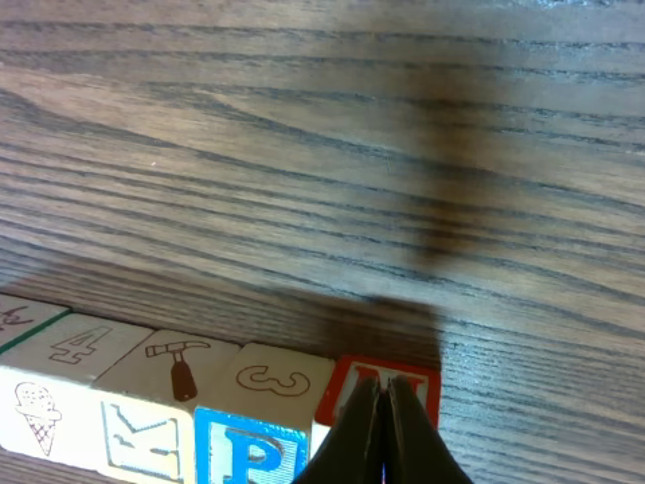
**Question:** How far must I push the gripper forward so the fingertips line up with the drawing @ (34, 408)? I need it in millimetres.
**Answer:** 14 mm.

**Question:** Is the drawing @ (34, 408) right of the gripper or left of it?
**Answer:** Left.

